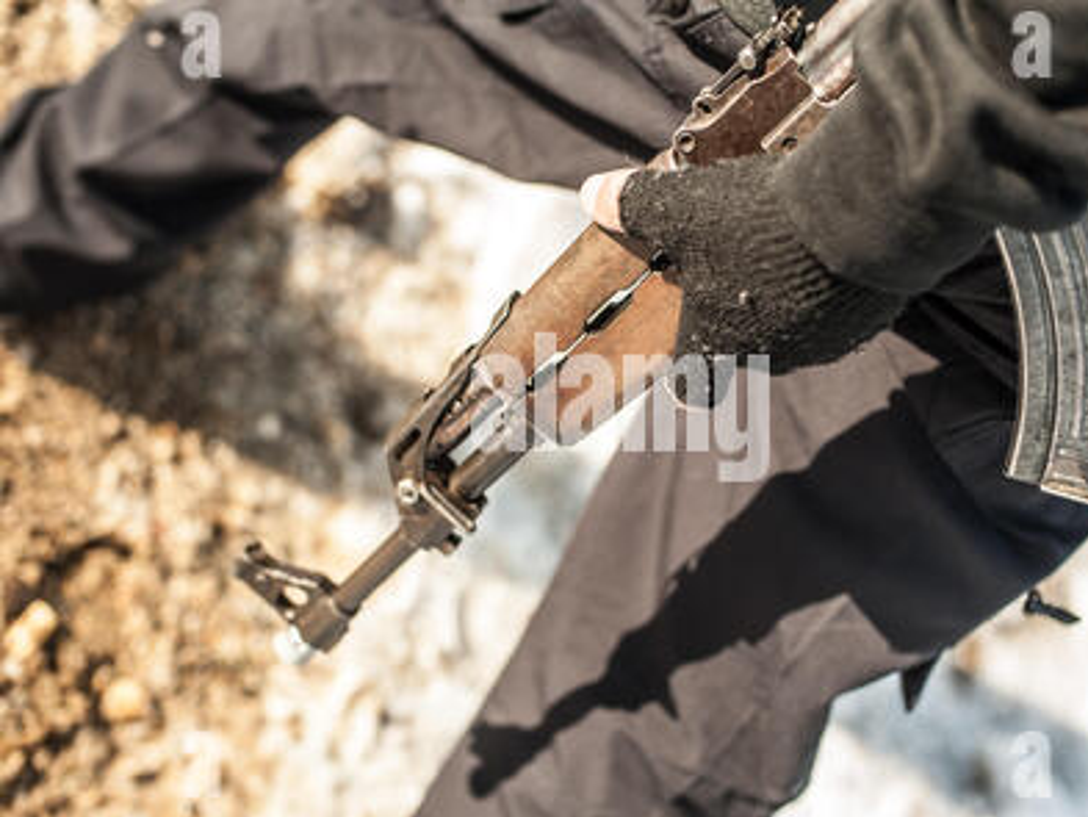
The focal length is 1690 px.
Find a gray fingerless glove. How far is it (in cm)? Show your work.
Position in the image: (748, 270)
Edge pixels: (632, 178), (851, 350)
Span in the image = √((851 - 632)² + (350 - 178)²) = 278 px
Real span ≈ 11.5 cm
Depth = focal length · real span / span in the image = 1690 · 11.5 / 278 = 69.9 cm
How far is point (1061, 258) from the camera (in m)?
0.755
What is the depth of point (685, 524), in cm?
96.3
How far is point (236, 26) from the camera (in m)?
0.961
